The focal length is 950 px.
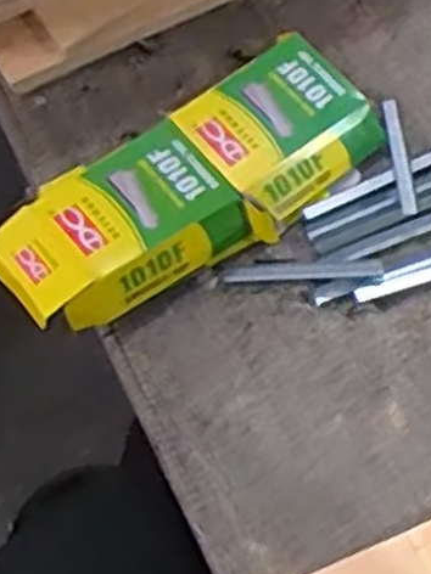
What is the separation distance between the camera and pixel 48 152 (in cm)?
64.3

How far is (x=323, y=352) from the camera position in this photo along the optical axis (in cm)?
58.7

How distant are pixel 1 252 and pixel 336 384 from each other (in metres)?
0.216

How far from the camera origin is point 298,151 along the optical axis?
616 millimetres

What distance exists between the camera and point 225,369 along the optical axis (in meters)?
0.586

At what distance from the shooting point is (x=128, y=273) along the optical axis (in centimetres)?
56.8

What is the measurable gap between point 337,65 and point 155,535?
34.2 cm

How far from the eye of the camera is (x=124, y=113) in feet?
2.165

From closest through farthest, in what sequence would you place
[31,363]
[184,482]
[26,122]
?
[184,482] → [26,122] → [31,363]

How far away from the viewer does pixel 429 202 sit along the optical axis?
0.610m

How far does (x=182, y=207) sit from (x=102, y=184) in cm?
5.2

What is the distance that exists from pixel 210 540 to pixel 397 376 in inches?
5.86

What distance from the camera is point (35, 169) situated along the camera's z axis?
64.1 cm

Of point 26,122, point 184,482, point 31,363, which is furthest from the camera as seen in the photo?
point 31,363

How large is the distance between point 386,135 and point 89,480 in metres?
0.295

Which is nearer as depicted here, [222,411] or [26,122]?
[222,411]

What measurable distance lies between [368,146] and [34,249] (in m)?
0.227

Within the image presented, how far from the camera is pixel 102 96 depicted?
0.666 meters

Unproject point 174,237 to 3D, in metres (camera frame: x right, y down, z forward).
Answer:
(-0.024, -0.030, 0.576)

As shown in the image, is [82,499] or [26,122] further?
[26,122]

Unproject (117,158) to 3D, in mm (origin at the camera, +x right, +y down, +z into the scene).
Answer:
(-62, -81, 608)

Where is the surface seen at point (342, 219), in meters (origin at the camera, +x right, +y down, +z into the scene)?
(0.083, -0.044, 0.612)
